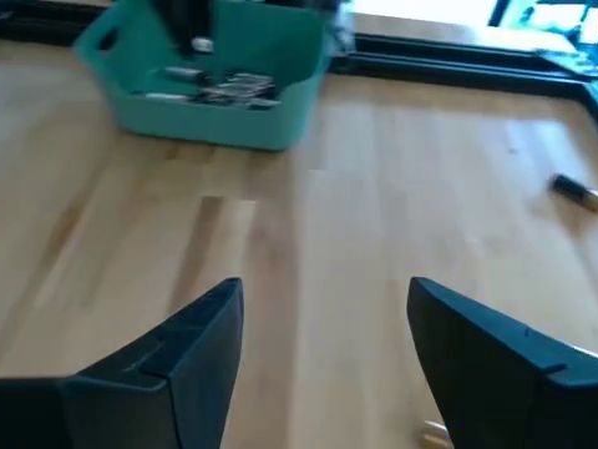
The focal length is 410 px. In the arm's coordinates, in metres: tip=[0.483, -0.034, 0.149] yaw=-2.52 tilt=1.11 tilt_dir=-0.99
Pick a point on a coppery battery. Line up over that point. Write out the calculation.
Coppery battery: at (591, 198)
Spot straight below the gripper: (290, 446)
Error right in the picture ≈ 0.265 m
Error up in the picture ≈ 0.199 m
Picture right, in the arm's axes = (cos(yaw), sin(yaw)) = (cos(-2.52), sin(-2.52)) = (-0.813, -0.582)
Picture up, in the arm's axes = (-sin(yaw), cos(yaw)) = (0.582, -0.813)
Move = error right × picture right + error up × picture up = 0.265 × (-0.813, -0.582) + 0.199 × (0.582, -0.813) = (-0.100, -0.316) m
New position = tip + move = (0.483, -0.034) + (-0.100, -0.316) = (0.383, -0.350) m
Distance to move = √((-0.100)² + (-0.316)²) = 0.331 m
Lined up before moving (within 0.02 m)? 0.331 ≥ 0.02, so no
